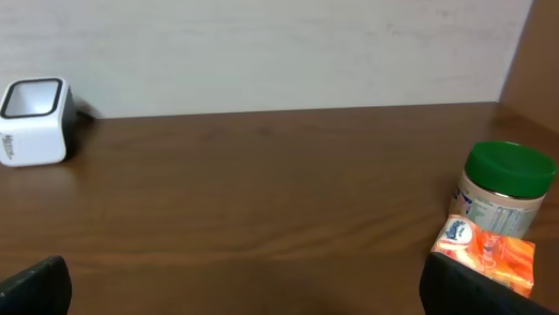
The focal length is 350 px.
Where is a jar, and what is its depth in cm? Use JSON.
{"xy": [509, 173], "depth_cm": 30.2}
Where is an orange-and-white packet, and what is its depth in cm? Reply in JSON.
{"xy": [497, 254], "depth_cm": 29.4}
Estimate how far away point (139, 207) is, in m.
0.393
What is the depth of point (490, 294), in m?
0.069
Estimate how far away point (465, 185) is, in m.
0.339
